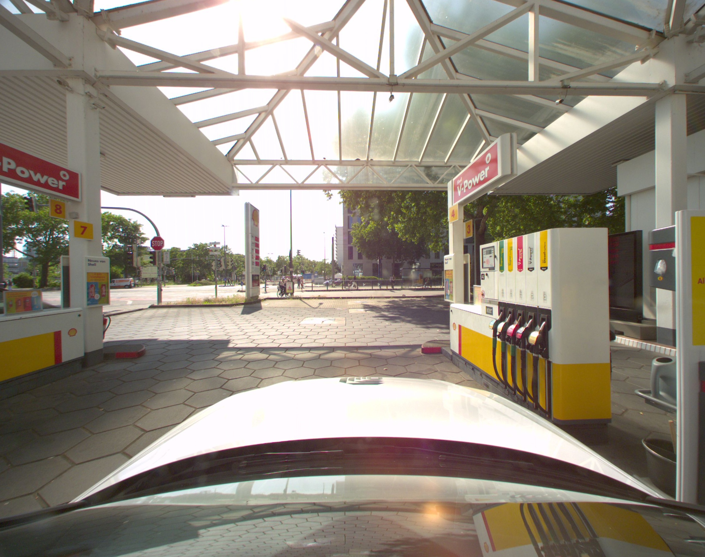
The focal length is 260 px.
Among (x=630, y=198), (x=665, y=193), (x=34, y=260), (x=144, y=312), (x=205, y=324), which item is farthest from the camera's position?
(x=34, y=260)

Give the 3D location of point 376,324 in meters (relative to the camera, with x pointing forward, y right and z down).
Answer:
(8.65, 0.63, 1.54)

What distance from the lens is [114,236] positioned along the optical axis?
5355 cm

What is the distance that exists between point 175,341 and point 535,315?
7.33 meters

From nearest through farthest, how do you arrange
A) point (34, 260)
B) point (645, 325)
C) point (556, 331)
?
point (556, 331) < point (645, 325) < point (34, 260)

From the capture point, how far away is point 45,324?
383 cm

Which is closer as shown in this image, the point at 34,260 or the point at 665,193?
the point at 665,193

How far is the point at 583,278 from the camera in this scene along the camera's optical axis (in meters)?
2.43

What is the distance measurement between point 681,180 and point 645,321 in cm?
310

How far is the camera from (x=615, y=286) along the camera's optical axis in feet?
21.0

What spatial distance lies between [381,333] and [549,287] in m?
5.07

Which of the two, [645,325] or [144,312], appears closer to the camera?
[645,325]

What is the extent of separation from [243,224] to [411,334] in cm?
1327

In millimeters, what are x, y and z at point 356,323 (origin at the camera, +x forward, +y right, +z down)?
(8866, -25, 1540)

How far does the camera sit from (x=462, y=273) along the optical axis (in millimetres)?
4956

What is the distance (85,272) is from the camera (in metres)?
4.59

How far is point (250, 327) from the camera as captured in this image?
8.09 meters

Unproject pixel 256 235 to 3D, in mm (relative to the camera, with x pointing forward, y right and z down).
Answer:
(17433, -6684, -2700)

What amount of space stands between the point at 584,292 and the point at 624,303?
5637mm

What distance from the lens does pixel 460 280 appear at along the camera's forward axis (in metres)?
4.96

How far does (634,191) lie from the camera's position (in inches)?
255

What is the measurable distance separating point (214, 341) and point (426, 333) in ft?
17.7

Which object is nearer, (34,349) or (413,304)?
(34,349)
